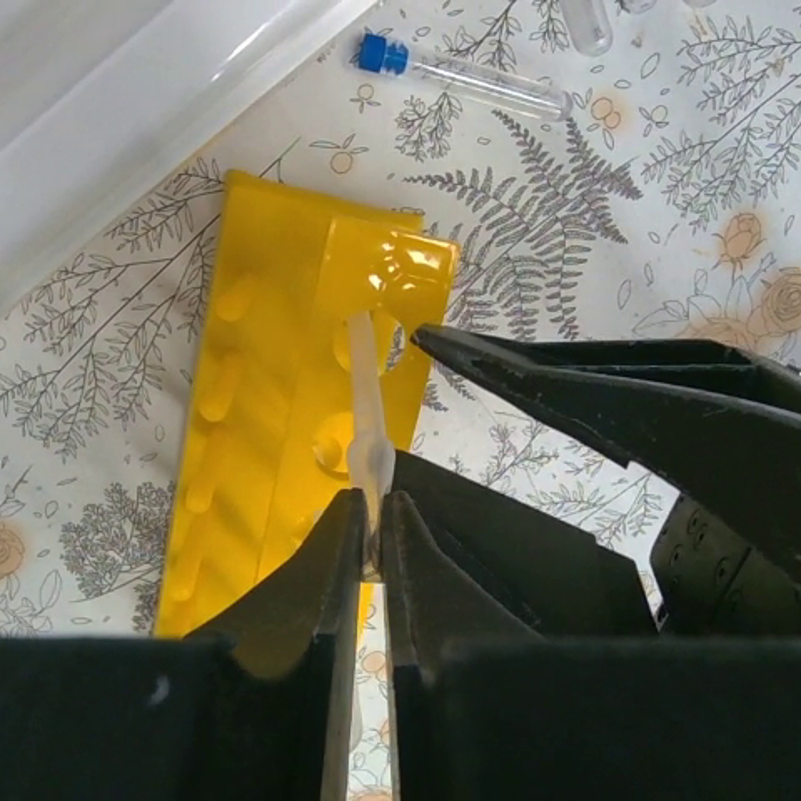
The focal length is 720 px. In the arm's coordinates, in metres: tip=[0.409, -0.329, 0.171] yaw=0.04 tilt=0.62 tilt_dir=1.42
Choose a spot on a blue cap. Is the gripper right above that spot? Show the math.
Blue cap: at (382, 54)
Going straight down, the gripper lands at: (365, 471)
Error right in the picture ≈ 0.022 m
Error up in the picture ≈ 0.113 m
Picture right, in the arm's axes = (cos(yaw), sin(yaw)) = (cos(0.04), sin(0.04)) = (0.999, 0.040)
Picture up, in the arm's axes = (-sin(yaw), cos(yaw)) = (-0.040, 0.999)
Move = error right × picture right + error up × picture up = 0.022 × (0.999, 0.040) + 0.113 × (-0.040, 0.999) = (0.017, 0.114) m
Goal = tip + move = (0.409, -0.329) + (0.017, 0.114) = (0.426, -0.215) m
Distance to move = √(0.017² + 0.114²) = 0.115 m
Lined up (within 0.02 m)? 0.115 ≥ 0.02, so no
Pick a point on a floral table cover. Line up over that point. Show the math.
Floral table cover: at (800, 196)
Going straight down, the gripper lands at: (365, 471)
Error right in the picture ≈ 0.202 m
Error up in the picture ≈ 0.064 m
Picture right, in the arm's axes = (cos(yaw), sin(yaw)) = (cos(0.04), sin(0.04)) = (0.999, 0.040)
Picture up, in the arm's axes = (-sin(yaw), cos(yaw)) = (-0.040, 0.999)
Move = error right × picture right + error up × picture up = 0.202 × (0.999, 0.040) + 0.064 × (-0.040, 0.999) = (0.199, 0.072) m
Goal = tip + move = (0.409, -0.329) + (0.199, 0.072) = (0.608, -0.257) m
Distance to move = √(0.199² + 0.072²) = 0.212 m
Lined up already (within 0.02 m)? 0.212 ≥ 0.02, so no
